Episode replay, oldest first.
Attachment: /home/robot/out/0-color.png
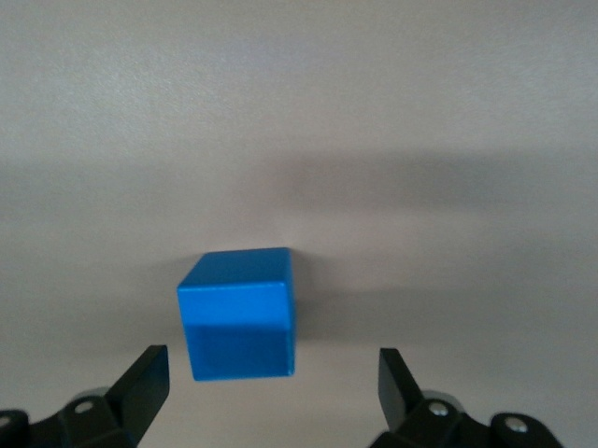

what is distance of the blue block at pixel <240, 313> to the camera about 162 mm
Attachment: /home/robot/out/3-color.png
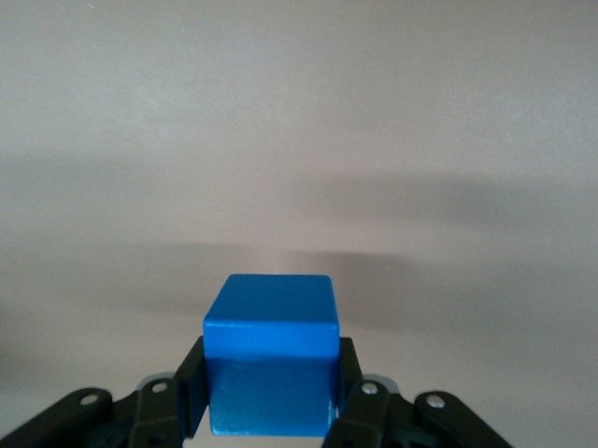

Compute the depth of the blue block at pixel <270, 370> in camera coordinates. about 131 mm
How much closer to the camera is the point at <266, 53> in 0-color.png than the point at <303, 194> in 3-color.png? 78 mm
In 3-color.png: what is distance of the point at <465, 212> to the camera about 252 mm
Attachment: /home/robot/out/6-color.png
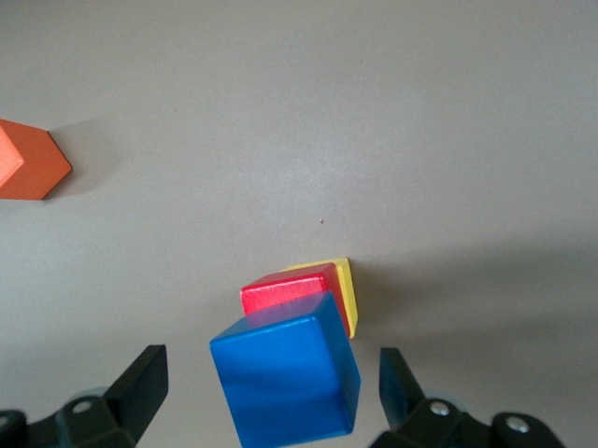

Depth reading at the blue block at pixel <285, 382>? about 145 mm
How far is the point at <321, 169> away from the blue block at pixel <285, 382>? about 184 mm
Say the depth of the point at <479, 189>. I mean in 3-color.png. about 248 mm
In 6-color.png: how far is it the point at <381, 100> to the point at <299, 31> about 89 mm
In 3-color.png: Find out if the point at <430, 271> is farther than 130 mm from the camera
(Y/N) Y
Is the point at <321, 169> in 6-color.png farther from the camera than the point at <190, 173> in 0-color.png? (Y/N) Y
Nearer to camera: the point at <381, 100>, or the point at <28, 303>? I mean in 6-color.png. the point at <381, 100>
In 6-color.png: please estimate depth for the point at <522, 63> about 257 mm
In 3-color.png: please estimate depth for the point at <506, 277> about 261 mm
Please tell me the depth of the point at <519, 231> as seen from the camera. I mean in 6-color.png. about 260 mm
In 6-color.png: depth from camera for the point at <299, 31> about 293 mm
